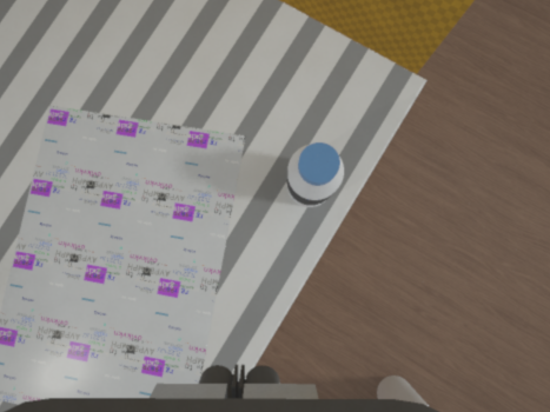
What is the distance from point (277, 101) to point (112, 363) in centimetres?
30.4

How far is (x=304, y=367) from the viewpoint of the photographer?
94.4 cm

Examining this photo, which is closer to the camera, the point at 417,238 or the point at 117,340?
the point at 117,340

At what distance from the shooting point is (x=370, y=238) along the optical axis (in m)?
0.977

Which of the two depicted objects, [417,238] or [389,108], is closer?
[389,108]

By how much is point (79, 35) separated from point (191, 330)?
13.02 inches

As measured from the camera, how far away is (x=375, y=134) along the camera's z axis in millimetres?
357

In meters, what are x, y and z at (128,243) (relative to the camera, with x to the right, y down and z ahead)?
(-0.146, 0.037, 0.351)

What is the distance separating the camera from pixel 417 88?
361 millimetres

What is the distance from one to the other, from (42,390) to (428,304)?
2.909ft

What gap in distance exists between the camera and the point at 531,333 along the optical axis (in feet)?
3.087

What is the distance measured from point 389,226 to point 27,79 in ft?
2.814

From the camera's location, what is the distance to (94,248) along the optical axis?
35.1 cm

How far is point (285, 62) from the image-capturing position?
1.206 ft

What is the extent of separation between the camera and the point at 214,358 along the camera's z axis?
1.107 feet

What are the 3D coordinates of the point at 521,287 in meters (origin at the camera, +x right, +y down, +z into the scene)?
(0.649, 0.216, 0.954)
